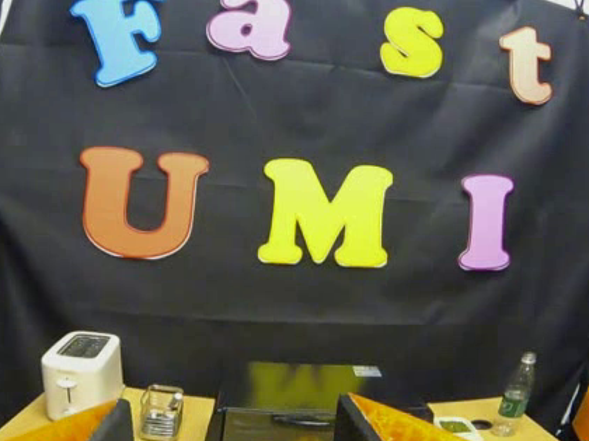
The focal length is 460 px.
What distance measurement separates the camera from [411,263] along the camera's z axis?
3.467 ft

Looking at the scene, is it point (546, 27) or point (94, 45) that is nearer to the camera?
point (94, 45)

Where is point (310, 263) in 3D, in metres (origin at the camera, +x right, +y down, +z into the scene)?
(0.039, 0.115, 1.038)

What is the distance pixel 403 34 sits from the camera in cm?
107.4

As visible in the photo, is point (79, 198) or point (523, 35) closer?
point (79, 198)

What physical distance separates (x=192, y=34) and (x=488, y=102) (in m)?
0.79

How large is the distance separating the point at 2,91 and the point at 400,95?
978 millimetres

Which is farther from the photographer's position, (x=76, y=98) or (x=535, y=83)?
(x=535, y=83)

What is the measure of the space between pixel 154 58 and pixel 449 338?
1077 millimetres

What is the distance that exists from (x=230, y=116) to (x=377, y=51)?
0.43m

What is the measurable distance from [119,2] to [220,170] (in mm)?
578

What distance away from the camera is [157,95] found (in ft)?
3.28

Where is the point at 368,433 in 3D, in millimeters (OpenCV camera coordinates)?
(23, 71, 117)

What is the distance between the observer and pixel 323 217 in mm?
1045

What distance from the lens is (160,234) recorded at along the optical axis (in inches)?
38.82

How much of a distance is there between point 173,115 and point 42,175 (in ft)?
1.15

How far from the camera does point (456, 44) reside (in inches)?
42.77

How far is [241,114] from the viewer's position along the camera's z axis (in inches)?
40.81

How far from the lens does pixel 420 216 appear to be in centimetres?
106.2

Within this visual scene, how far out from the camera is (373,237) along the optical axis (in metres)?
1.05

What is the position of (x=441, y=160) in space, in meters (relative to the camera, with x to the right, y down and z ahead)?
(0.369, -0.168, 1.071)
